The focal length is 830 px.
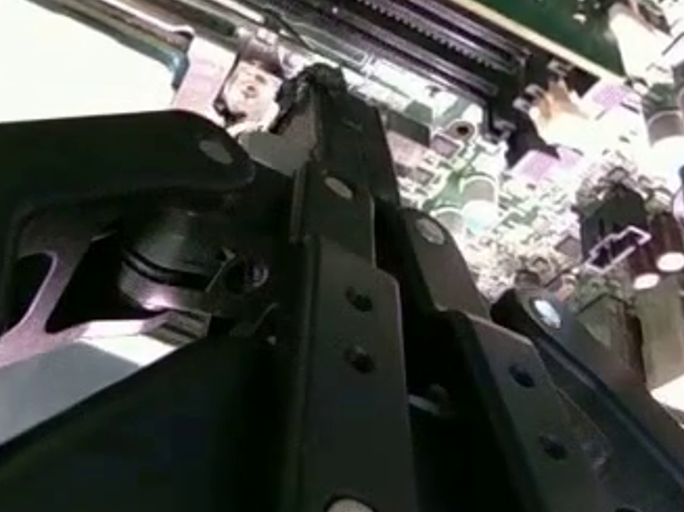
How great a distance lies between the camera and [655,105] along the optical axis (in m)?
0.170

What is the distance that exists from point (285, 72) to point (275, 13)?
14 millimetres

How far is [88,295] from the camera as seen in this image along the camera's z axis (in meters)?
0.105

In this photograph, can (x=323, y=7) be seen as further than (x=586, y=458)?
Yes

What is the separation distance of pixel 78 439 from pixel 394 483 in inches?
1.05

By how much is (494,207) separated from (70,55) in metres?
0.098

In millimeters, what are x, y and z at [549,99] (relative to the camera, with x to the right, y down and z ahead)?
(38, -29, 153)

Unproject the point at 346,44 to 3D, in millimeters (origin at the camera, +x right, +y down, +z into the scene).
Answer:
(1, -42, 164)

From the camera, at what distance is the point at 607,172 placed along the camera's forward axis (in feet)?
0.611

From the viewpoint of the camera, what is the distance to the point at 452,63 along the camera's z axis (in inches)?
6.38

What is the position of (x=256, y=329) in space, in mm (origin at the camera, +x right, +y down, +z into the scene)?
(-10, 8, 95)

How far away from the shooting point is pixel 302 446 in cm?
7.0

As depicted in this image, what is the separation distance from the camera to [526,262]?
0.212 metres

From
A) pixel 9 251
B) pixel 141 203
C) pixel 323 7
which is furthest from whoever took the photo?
pixel 323 7

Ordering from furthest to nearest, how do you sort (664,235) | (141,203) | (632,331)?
1. (632,331)
2. (664,235)
3. (141,203)

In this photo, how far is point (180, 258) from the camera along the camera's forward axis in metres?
0.107

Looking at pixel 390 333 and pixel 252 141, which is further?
pixel 252 141

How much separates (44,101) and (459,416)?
0.127m

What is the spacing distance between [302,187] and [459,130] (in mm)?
74

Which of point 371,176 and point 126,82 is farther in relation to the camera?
point 126,82

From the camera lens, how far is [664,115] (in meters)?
0.171

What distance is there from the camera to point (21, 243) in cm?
8.4

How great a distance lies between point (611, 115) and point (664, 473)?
0.090m
